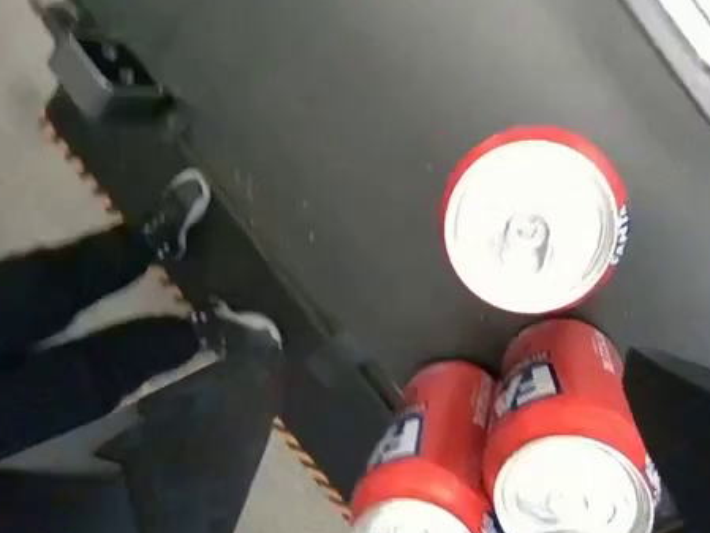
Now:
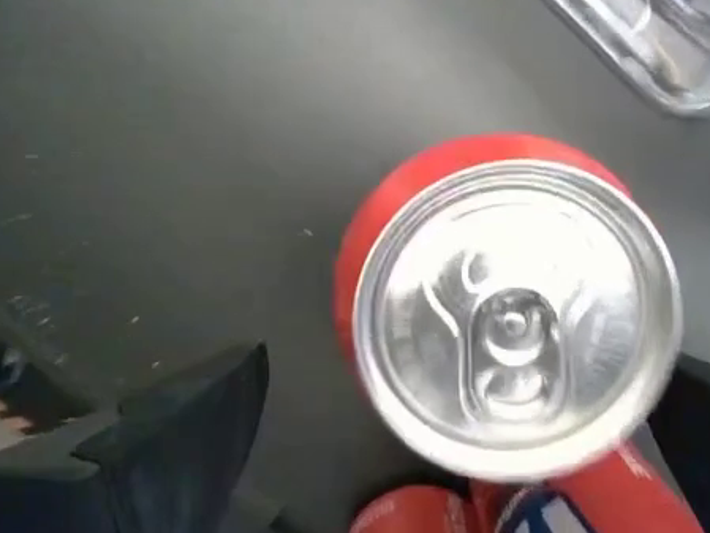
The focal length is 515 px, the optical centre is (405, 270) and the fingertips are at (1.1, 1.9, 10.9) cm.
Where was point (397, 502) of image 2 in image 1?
[447, 367]
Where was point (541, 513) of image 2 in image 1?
[532, 370]
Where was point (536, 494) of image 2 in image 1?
[535, 363]
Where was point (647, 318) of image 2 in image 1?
[604, 241]
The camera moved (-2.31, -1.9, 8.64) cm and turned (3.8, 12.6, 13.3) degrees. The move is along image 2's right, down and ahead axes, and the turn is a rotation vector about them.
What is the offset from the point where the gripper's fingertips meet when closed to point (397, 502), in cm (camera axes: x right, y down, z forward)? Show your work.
In image 1: (447, 367)
Lens distortion: small
With the camera's turn undone = (447, 367) rotated by (-3.8, -12.6, -13.3) degrees = (360, 404)
Disparity in y = 404 - 502 = -98 px
Pixels from centre = 404 - 270 = 134 px
Depth = (focal length * move down - pixels from centre * move ahead) / disparity = (515 * (-1.9) - 134 * 8.64) / (-98) = (-978.5 - 1157.76) / (-98) = -2136.26 / (-98) = 21.8 cm
Right of the camera = (x - centre x) * depth / focal length = (397 - 405) * 21.8 / 515 = -0.3 cm
Down from the camera = (y - centre y) * depth / focal length = (502 - 270) * 21.8 / 515 = 9.8 cm
From the fingertips = (right, down, depth) - fingertips = (-0.3, 9.8, 21.8) - (1.1, 1.9, 10.9) = (-1.4, 7.9, 10.9) cm
Between the fingers? no
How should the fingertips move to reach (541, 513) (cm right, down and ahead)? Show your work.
In image 1: (532, 370)
Lens distortion: small
With the camera's turn undone = (532, 370) rotated by (-3.8, -12.6, -13.3) degrees = (441, 383)
Disparity in y = 383 - 513 = -130 px
Pixels from centre = 383 - 270 = 113 px
Depth = (focal length * move down - pixels from centre * move ahead) / disparity = (515 * (-1.9) - 113 * 8.64) / (-130) = (-978.5 - 976.32) / (-130) = -1954.82 / (-130) = 15.0 cm
Right of the camera = (x - centre x) * depth / focal length = (541 - 405) * 15.0 / 515 = 4.0 cm
Down from the camera = (y - centre y) * depth / focal length = (513 - 270) * 15.0 / 515 = 7.1 cm
From the fingertips = (right, down, depth) - fingertips = (4.0, 7.1, 15.0) - (1.1, 1.9, 10.9) = (2.9, 5.2, 4.1) cm
Between the fingers? no
